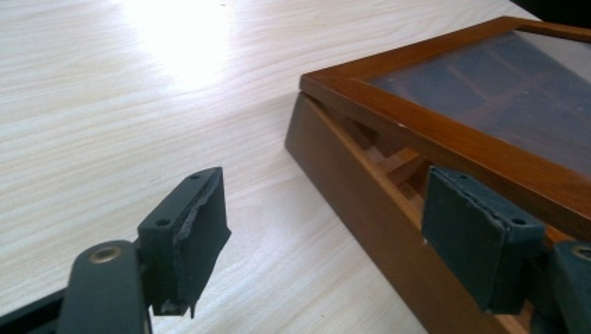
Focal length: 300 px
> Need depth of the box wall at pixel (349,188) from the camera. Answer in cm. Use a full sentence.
From where the picture was taken, the box wall at pixel (349,188) is about 18.4cm away.
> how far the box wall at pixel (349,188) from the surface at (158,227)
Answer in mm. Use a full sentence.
The straight-line distance between the box wall at pixel (349,188) and the surface at (158,227) is 135mm.
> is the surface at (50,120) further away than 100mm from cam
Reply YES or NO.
YES
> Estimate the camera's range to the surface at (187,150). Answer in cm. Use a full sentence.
From the lens, the surface at (187,150) is about 20.3cm away.
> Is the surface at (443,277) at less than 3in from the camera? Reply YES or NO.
NO
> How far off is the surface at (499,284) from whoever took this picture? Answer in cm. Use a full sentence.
Measured from the camera, the surface at (499,284) is 6.7cm away.
